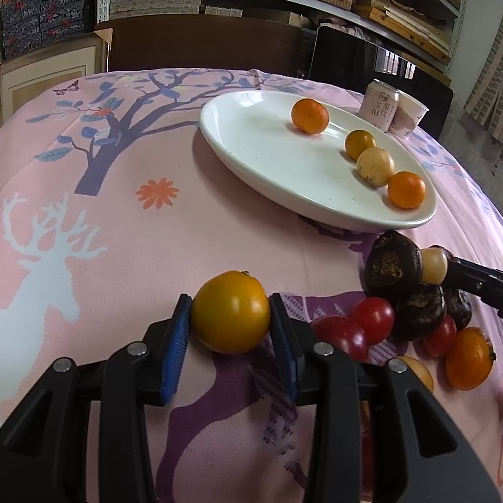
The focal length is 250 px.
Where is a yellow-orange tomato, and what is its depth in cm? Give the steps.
Position in the image: (229, 318)
Edge pixels: (190, 312), (270, 312)
Span in pixels = 270 - 190 = 80 px
Actual span ≈ 3.4 cm
Distance from the camera = focal length · actual span / span in pixels = 250 · 3.4 / 80 = 10.6 cm
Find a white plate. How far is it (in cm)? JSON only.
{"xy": [304, 173], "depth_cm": 21.7}
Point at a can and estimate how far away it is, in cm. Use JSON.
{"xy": [379, 104], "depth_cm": 33.5}
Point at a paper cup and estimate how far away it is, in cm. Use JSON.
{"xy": [411, 110], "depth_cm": 32.4}
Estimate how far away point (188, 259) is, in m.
0.152
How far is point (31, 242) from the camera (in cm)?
13.8
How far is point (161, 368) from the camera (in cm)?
7.1
